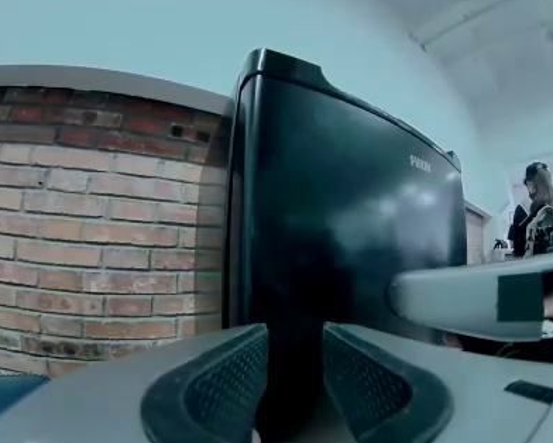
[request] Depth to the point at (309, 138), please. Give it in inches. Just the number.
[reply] 6.2
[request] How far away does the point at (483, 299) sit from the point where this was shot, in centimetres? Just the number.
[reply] 6.7
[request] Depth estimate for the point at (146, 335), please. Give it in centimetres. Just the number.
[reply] 47.0
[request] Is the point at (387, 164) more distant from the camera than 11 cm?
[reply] Yes.
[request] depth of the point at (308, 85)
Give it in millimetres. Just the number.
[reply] 161
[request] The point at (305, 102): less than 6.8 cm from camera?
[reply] No.
